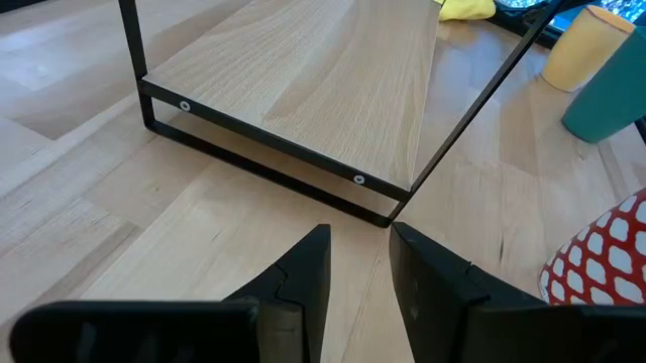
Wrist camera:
Can you estimate how far the point at <248, 274> is from the point at <617, 22> (meters)? A rough figure will do. Number only. 0.60
Give me the depth of the point at <617, 22>. In meters, please. A rough figure will do. Number only. 0.46
How much distance lies between the point at <452, 200> and the point at <566, 234>, point to point (meters)? A rough figure will do. Number only. 0.12
What's the distance from my viewpoint to the point at <299, 109> (meters)? A rough figure will do. Number only. 0.24
What's nearer the camera in this picture, the point at <452, 200> or the point at <352, 157>? point at <352, 157>
Distance of the point at <248, 274> from the lens (meters)? A rough figure will do. Number only. 0.20
